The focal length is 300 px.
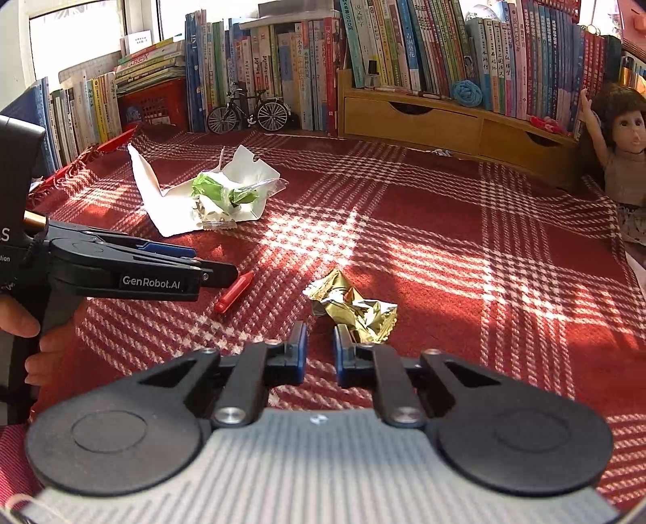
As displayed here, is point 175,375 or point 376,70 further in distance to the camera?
point 376,70

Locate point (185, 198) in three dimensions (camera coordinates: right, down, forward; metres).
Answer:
(-0.167, -0.073, 0.342)

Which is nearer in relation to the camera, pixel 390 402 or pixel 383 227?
pixel 390 402

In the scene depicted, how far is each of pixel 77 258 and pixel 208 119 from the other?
0.586m

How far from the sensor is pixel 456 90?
0.407 metres

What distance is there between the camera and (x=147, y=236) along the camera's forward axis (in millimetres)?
289

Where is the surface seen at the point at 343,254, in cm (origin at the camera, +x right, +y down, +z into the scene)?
(2.0, -0.2, 25.9)

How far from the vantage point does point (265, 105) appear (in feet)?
1.826

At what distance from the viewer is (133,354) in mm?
182

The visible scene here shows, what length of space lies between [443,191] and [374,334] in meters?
0.254

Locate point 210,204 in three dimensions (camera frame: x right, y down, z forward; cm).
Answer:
(-11.0, -5.3, 28.5)

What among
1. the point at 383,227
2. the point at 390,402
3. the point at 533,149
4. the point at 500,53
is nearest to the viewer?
the point at 390,402

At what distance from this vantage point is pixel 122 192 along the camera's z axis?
38.0cm

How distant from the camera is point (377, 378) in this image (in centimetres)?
7.4

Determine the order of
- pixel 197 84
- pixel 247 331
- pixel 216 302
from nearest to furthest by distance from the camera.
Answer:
pixel 247 331 → pixel 216 302 → pixel 197 84

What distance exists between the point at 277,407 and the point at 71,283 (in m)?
0.128

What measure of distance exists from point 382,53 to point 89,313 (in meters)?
0.594

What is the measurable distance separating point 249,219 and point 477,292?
0.225m

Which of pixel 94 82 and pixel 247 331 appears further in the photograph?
pixel 94 82

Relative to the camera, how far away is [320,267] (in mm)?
248

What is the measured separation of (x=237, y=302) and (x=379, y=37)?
0.524 m

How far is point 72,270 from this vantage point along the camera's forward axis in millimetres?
99

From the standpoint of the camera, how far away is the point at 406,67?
458mm
